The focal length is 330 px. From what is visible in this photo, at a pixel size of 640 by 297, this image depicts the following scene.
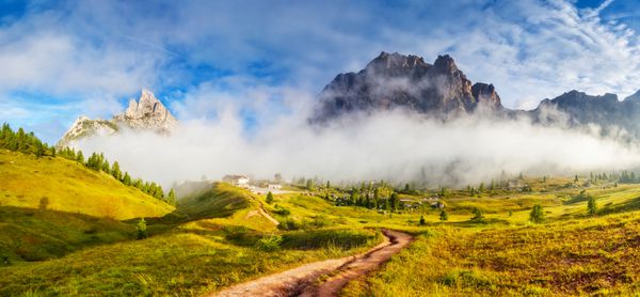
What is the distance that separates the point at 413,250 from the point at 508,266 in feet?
28.9

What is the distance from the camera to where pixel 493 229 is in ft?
139

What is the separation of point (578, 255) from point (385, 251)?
49.4 ft

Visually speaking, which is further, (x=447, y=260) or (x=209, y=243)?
(x=209, y=243)

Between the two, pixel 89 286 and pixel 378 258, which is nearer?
pixel 89 286

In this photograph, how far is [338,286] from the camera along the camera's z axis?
60.1 ft

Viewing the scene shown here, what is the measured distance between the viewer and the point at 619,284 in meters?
16.8

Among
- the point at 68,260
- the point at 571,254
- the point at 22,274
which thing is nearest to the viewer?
the point at 571,254

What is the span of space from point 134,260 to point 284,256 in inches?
678

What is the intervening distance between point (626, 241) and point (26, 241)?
10086cm

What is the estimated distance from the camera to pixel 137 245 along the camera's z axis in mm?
47938

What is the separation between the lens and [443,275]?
72.7 feet

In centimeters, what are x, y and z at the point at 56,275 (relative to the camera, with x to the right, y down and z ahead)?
(-2296, 1099, 2898)

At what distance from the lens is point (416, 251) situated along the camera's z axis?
99.8 ft

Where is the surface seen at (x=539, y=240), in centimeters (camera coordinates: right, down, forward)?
(1910, 804, 2905)

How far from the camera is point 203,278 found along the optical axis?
64.5ft

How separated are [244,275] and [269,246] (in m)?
15.0

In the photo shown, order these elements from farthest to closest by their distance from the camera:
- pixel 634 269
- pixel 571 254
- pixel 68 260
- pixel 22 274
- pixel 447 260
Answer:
pixel 68 260 → pixel 22 274 → pixel 447 260 → pixel 571 254 → pixel 634 269

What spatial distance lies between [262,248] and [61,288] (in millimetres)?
17758

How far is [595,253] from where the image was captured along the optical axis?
73.9 feet

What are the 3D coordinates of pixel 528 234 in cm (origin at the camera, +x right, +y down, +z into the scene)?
(2018, 831, 3225)

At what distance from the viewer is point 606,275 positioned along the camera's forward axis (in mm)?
18578

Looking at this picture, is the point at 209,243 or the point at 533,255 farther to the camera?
the point at 209,243
